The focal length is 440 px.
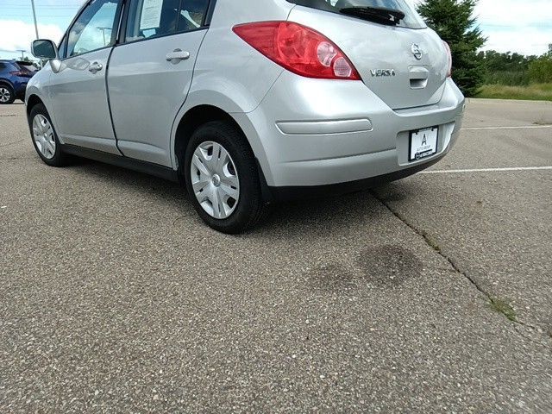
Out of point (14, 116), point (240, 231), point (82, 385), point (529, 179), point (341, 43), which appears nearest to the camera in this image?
point (82, 385)

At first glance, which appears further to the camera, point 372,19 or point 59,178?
point 59,178

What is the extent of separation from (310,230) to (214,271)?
0.76 m

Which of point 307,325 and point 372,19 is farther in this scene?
point 372,19

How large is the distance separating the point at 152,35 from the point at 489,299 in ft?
8.60

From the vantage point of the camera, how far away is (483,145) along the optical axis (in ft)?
19.9

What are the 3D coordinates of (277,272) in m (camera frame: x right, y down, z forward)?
(0.01, 0.34, 2.31)

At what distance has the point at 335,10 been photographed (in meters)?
2.34

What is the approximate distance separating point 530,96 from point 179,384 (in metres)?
30.3

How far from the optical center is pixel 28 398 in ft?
4.81

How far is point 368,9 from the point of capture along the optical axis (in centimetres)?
243

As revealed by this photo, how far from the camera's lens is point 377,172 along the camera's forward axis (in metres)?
2.46

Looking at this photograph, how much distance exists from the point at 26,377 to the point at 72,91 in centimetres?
291

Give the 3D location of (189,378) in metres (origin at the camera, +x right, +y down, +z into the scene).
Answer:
(-0.31, 0.61, 1.56)

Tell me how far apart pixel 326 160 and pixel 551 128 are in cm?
757

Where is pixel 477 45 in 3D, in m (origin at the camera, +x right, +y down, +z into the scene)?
(12.37, -9.93, 27.06)

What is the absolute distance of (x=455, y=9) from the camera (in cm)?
2667

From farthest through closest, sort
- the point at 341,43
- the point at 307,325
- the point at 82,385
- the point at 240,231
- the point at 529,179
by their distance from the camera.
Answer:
1. the point at 529,179
2. the point at 240,231
3. the point at 341,43
4. the point at 307,325
5. the point at 82,385

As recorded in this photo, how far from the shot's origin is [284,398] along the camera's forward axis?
147cm

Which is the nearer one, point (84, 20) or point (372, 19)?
point (372, 19)

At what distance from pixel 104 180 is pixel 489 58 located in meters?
31.0

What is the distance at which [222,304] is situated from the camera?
2.02m

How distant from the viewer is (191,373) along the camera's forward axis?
1580mm
